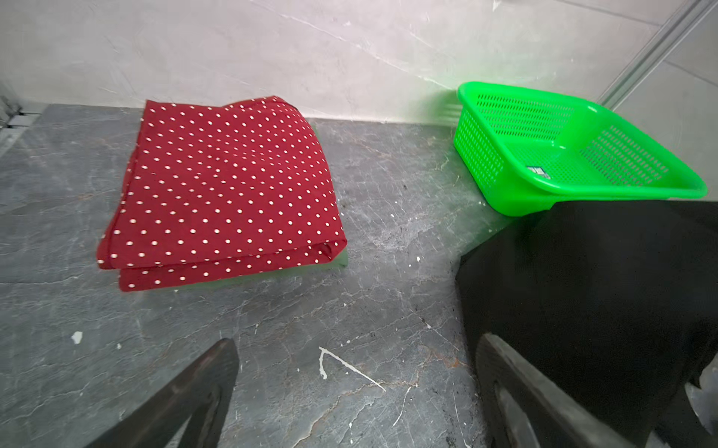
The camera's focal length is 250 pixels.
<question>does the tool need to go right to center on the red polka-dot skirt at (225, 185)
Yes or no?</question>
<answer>no</answer>
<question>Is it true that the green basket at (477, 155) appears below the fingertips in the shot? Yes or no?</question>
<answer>no</answer>
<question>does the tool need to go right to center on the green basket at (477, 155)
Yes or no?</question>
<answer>yes</answer>
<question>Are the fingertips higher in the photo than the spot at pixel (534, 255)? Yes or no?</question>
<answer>no</answer>
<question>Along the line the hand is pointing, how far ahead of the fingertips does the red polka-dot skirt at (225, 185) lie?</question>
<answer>approximately 0.167 m</answer>
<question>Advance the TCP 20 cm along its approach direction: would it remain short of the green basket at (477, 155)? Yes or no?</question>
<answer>yes</answer>
